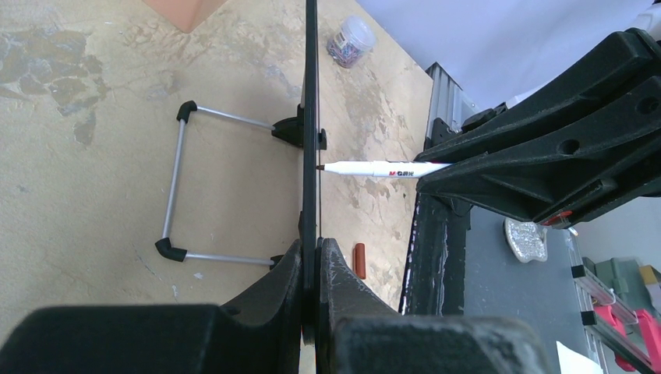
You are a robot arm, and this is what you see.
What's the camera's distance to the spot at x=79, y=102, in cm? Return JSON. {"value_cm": 27.8}
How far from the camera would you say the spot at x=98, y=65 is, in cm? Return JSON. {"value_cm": 30.0}
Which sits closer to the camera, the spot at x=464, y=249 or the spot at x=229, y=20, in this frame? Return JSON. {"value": "spot at x=229, y=20"}
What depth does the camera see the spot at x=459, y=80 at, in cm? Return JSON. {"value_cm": 80.0}
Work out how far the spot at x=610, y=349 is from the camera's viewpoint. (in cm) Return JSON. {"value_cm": 76.1}
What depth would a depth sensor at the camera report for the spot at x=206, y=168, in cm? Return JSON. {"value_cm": 32.5}
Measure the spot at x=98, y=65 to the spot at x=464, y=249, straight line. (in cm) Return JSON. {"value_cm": 52.4}
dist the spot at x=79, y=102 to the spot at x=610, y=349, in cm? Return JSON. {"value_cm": 106.9}
